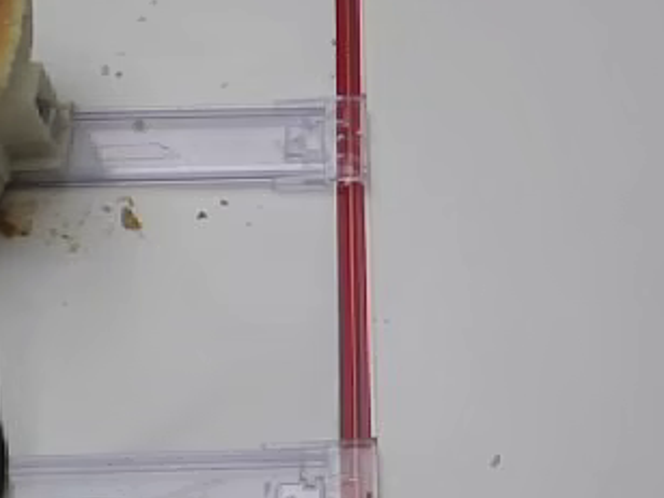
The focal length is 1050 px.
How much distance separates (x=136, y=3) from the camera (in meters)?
0.420

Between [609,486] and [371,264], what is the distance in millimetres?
104

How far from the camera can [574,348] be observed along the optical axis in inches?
13.75

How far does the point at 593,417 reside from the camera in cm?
34.1

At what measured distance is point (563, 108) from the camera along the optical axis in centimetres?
38.3

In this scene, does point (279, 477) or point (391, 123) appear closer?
point (279, 477)

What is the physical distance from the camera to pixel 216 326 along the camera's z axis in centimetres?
36.5

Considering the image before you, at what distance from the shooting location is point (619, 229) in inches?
14.29

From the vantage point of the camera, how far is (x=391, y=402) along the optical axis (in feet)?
1.146

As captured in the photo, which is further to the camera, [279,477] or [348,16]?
[348,16]

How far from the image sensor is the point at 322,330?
36.1 cm

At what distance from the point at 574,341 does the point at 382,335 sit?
0.207ft

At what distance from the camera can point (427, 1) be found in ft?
1.341

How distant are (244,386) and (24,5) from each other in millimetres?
141

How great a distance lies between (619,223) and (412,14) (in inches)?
4.56

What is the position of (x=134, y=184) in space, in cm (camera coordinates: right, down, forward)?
(-7.2, -2.4, 38.7)

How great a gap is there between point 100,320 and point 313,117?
0.341ft

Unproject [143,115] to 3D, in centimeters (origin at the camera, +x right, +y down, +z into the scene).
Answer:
(-7.1, -5.0, 39.7)

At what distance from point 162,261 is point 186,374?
41 mm

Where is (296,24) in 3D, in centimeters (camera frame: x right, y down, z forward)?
(-1.4, -8.8, 40.9)
